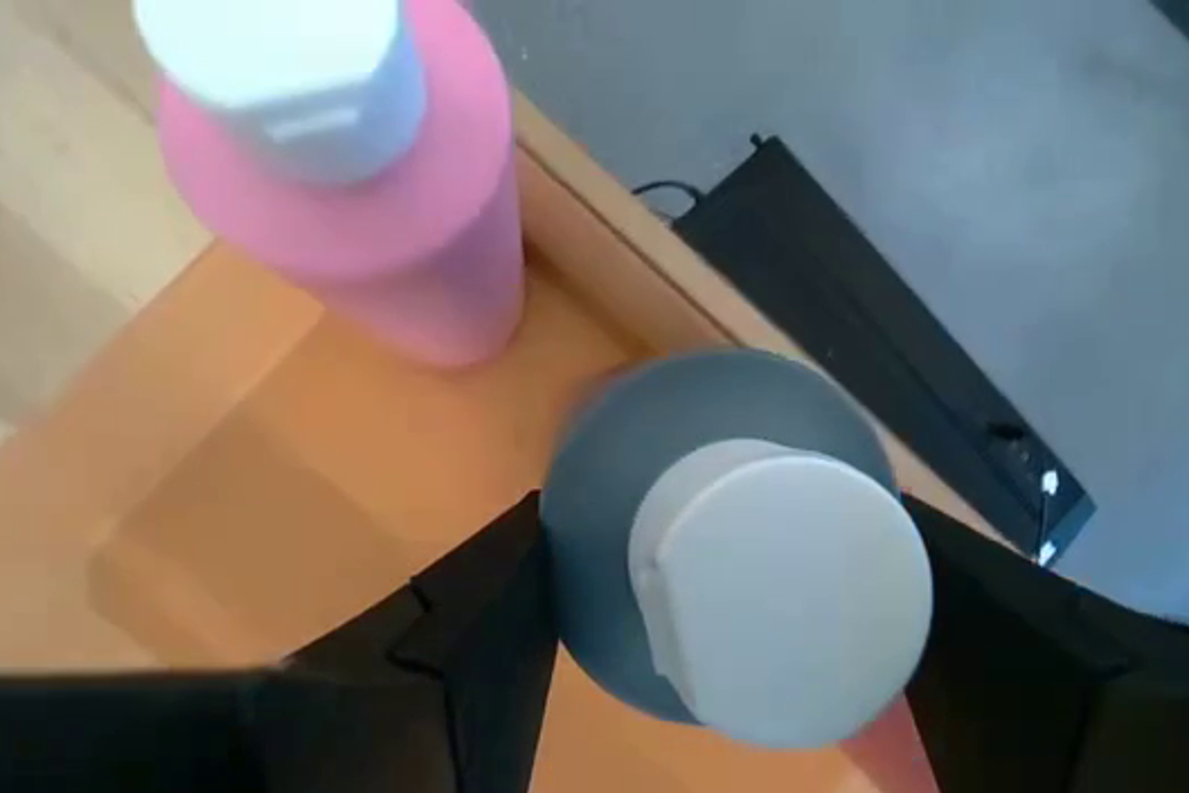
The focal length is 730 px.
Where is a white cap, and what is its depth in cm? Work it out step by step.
Location: (778, 550)
Edges: (742, 738), (810, 453)
Span in pixels = sqrt((810 - 742)^2 + (738 - 453)^2) = 293 px
Actual span ≈ 2.7 cm
Distance from the camera = focal length * actual span / span in pixels = 730 * 2.7 / 293 = 6.7 cm
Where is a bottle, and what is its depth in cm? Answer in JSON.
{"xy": [332, 116], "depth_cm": 8.7}
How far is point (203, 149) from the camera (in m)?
0.099
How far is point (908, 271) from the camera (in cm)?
117.7
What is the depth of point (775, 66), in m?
1.162
